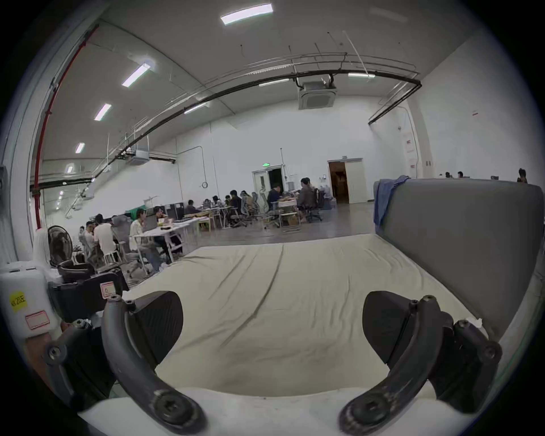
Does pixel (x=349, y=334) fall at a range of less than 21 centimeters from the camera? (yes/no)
no
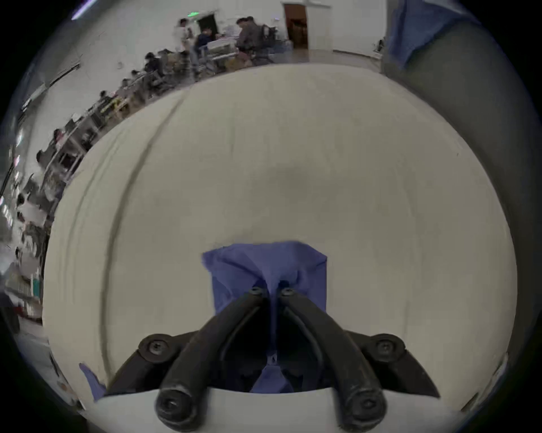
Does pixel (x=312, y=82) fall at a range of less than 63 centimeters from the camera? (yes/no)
yes
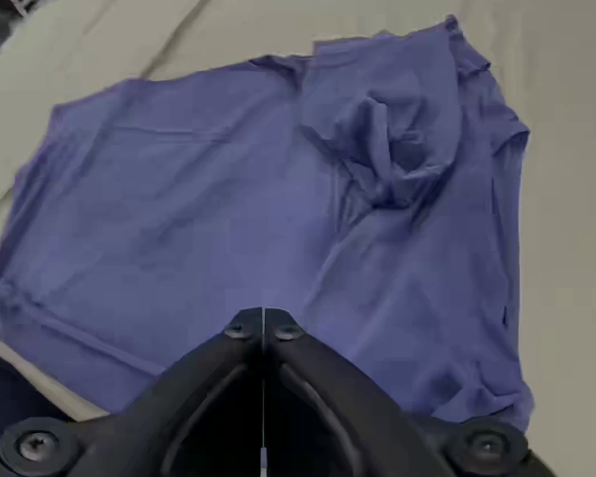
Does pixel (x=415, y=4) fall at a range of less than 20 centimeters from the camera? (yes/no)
no
